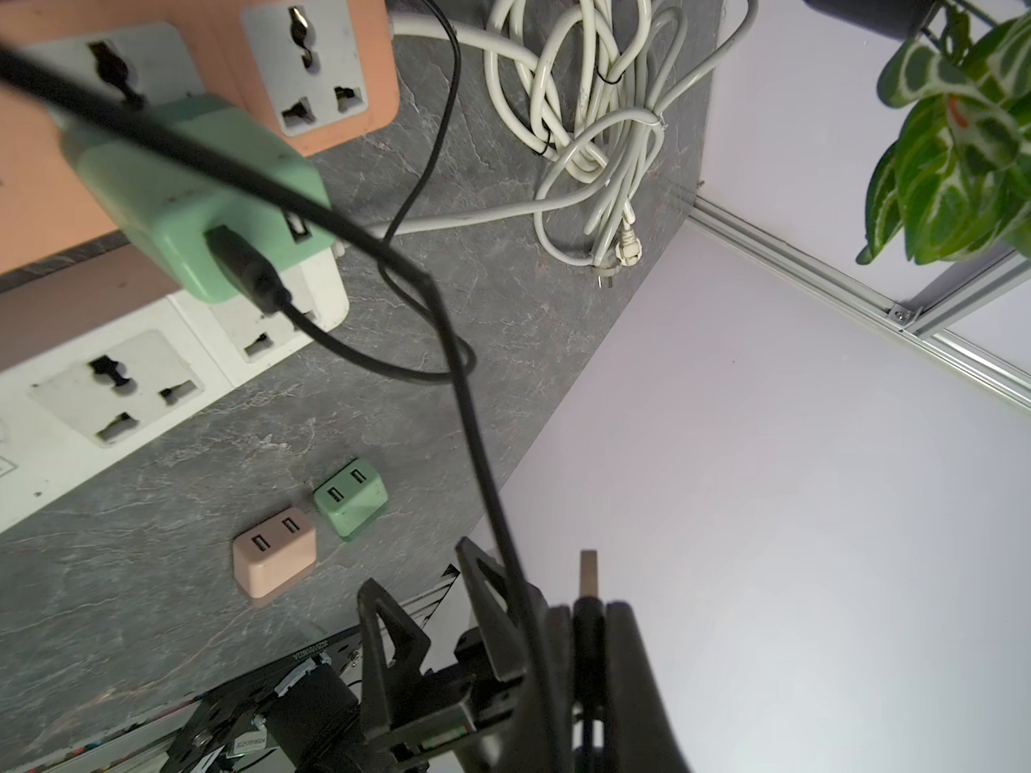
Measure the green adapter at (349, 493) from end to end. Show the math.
Real span ~ 4.1 cm
Endpoints: (334, 475), (371, 519)
Span in the image = sqrt((371 - 334)**2 + (519 - 475)**2) = 57 px
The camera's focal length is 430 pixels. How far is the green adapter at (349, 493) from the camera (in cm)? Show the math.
Depth = focal length * real span / span in the image = 430 * 4.1 / 57 = 30.9 cm
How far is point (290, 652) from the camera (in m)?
0.399
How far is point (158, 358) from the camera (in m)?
0.148
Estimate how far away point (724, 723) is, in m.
0.628
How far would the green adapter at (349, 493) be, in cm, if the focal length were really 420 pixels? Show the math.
Depth = focal length * real span / span in the image = 420 * 4.1 / 57 = 30.2 cm
